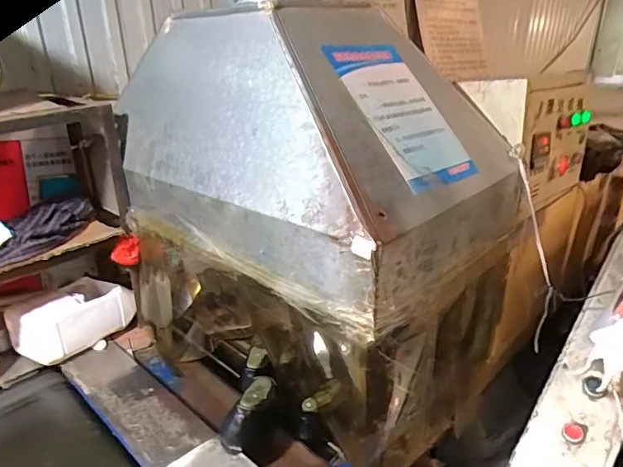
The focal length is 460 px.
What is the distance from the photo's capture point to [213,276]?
1.016 meters

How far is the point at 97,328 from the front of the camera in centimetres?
111.4

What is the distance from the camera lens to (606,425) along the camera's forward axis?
800mm

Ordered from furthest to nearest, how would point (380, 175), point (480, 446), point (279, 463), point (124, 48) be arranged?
point (480, 446)
point (124, 48)
point (279, 463)
point (380, 175)

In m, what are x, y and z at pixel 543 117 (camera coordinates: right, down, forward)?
(0.506, -0.253, 1.029)

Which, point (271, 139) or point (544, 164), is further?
point (544, 164)

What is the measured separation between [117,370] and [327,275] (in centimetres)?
68.4

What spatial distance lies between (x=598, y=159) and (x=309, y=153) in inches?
41.62

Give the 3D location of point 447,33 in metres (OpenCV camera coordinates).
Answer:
(0.726, -1.069, 2.492)

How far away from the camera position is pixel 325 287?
0.727 metres

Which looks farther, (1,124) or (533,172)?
(533,172)

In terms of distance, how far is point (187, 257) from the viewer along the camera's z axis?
101.1 centimetres

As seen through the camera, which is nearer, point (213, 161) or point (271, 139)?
point (271, 139)

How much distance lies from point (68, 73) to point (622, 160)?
5.445ft

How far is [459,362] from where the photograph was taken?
1.036 m

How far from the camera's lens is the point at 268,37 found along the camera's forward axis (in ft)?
2.452

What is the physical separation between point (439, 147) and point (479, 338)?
48.9cm

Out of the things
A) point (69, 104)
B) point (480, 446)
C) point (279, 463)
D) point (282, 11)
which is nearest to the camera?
point (282, 11)

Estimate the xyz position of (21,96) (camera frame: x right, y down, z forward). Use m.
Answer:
(-0.639, -0.303, 0.988)

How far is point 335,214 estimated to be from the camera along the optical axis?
0.666 metres

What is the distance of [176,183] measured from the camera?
0.898 metres

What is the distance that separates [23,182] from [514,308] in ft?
3.974

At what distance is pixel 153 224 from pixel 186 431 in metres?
0.449
